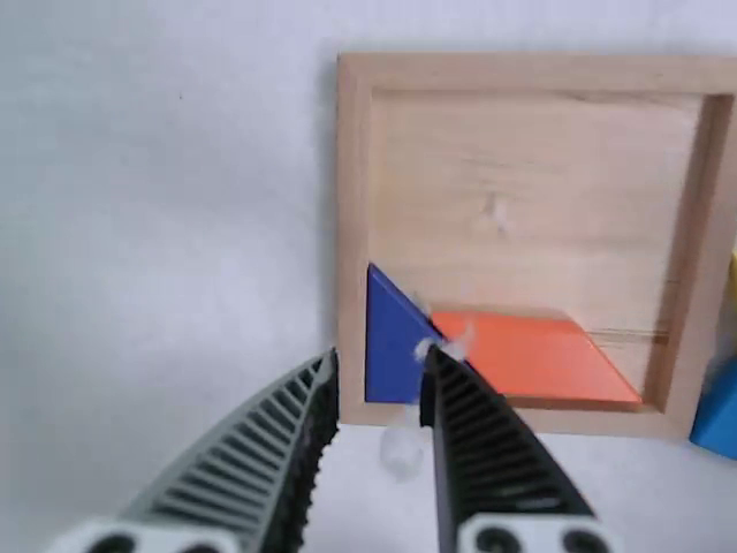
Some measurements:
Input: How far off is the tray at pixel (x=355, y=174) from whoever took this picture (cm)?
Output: 16 cm
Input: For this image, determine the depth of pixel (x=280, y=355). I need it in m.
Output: 0.18 m
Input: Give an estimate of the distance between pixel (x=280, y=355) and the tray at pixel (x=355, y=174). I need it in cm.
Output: 7 cm
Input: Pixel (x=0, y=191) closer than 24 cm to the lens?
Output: yes
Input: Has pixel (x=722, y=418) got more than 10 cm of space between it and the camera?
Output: yes
